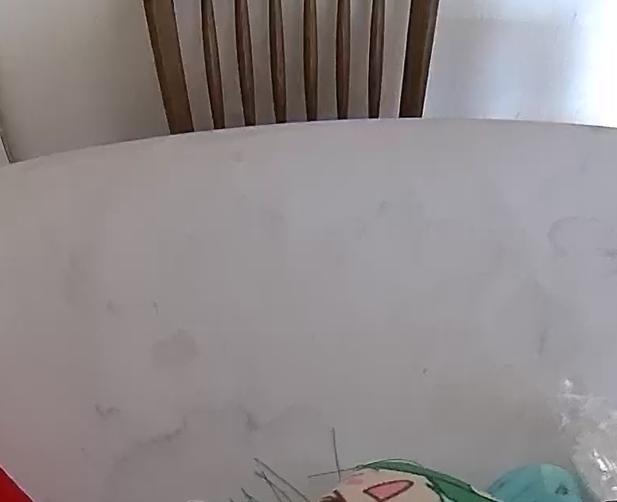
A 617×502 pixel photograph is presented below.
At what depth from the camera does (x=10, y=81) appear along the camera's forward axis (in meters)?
0.96

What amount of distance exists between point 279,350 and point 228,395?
3.0 cm

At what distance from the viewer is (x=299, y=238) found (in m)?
0.29

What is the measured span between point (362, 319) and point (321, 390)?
4.0 cm

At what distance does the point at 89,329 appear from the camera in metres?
0.26

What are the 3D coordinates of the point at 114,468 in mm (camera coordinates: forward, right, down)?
(205, -75, 77)

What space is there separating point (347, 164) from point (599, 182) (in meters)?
0.15

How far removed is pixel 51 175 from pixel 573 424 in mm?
329

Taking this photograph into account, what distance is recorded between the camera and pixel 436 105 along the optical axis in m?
1.12

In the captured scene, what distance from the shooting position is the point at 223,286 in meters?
0.27

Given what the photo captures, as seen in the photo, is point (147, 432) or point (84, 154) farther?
point (84, 154)

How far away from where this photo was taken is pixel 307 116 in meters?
1.02

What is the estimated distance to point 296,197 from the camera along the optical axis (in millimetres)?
319

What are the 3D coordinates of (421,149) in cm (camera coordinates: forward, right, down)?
(35.1, 6.6, -6.2)

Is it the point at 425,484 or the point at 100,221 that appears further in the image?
the point at 100,221

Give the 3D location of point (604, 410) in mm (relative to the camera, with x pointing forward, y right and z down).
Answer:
(192, 107, 56)

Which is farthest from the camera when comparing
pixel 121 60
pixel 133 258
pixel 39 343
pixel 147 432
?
pixel 121 60

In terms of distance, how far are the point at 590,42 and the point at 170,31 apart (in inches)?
30.85

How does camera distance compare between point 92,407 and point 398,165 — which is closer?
point 92,407

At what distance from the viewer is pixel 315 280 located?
0.27 metres

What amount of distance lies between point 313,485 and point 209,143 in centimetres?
23.5

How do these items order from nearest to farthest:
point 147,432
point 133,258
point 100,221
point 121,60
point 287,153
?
point 147,432
point 133,258
point 100,221
point 287,153
point 121,60

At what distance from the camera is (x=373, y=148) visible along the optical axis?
35.3cm
